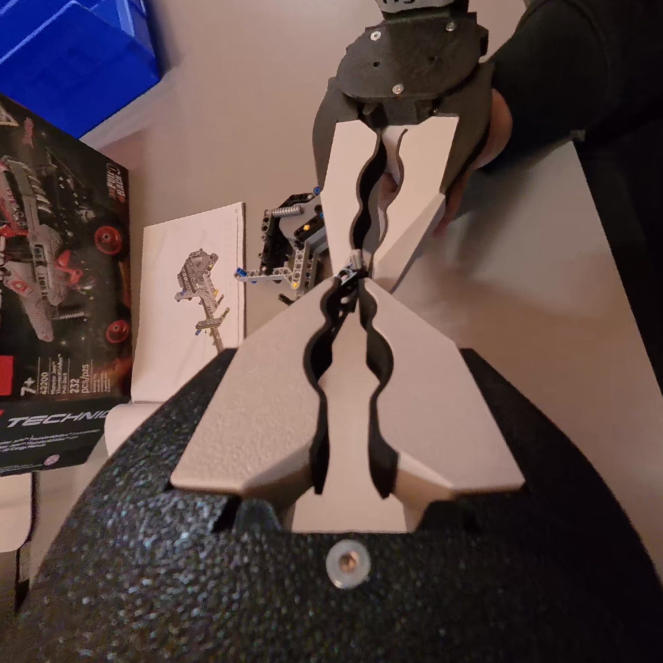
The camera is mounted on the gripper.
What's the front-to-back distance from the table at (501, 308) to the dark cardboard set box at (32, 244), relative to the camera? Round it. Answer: Roughly 6 cm
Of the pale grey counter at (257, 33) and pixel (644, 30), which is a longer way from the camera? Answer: The pale grey counter at (257, 33)
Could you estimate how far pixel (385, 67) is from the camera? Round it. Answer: Roughly 18 cm
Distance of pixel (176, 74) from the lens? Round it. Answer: Roughly 41 cm
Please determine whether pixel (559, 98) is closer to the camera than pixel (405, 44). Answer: No
